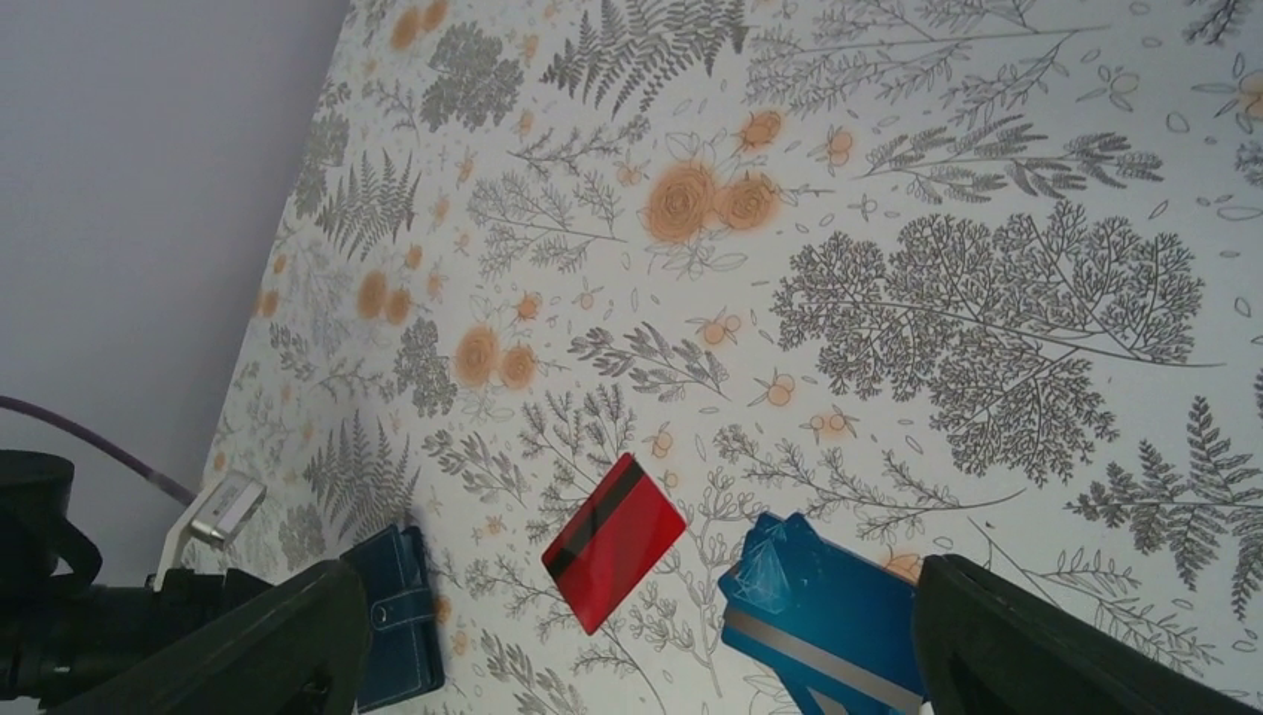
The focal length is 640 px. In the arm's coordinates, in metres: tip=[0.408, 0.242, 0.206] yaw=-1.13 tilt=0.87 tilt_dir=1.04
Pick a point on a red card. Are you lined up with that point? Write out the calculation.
Red card: pixel (624, 528)
Where the gripper would land if lowered vertically: (931, 546)
Offset right in the picture ≈ -0.149 m
Offset up in the picture ≈ 0.007 m
Picture right, in the arm's axes = (cos(yaw), sin(yaw)) = (cos(-1.13), sin(-1.13)) = (0.427, -0.904)
Picture up, in the arm's axes = (-sin(yaw), cos(yaw)) = (0.904, 0.427)
Move = offset right × picture right + offset up × picture up = -0.149 × (0.427, -0.904) + 0.007 × (0.904, 0.427) = (-0.057, 0.138) m
Target = tip + move = (0.408, 0.242) + (-0.057, 0.138) = (0.351, 0.380) m
Length of the move = √((-0.057)² + 0.138²) = 0.149 m
Lined up (within 0.02 m)? 0.149 ≥ 0.02, so no
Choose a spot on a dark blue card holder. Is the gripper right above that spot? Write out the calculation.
Dark blue card holder: pixel (387, 559)
Where the gripper would land if lowered vertically: (931, 546)
Offset right in the picture ≈ -0.329 m
Offset up in the picture ≈ -0.013 m
Picture right, in the arm's axes = (cos(yaw), sin(yaw)) = (cos(-1.13), sin(-1.13)) = (0.427, -0.904)
Picture up, in the arm's axes = (-sin(yaw), cos(yaw)) = (0.904, 0.427)
Move = offset right × picture right + offset up × picture up = -0.329 × (0.427, -0.904) + (-0.013) × (0.904, 0.427) = (-0.152, 0.292) m
Target = tip + move = (0.408, 0.242) + (-0.152, 0.292) = (0.256, 0.534) m
Length of the move = √((-0.152)² + 0.292²) = 0.329 m
Lined up (within 0.02 m)? 0.329 ≥ 0.02, so no
